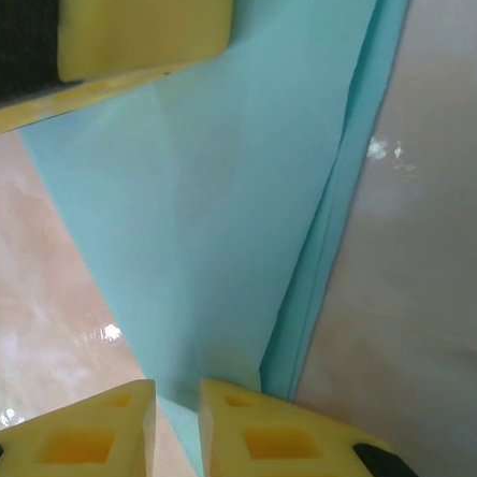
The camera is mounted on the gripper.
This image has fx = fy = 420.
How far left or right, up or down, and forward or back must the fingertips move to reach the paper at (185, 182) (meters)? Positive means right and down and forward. [+0.001, -0.046, +0.012]
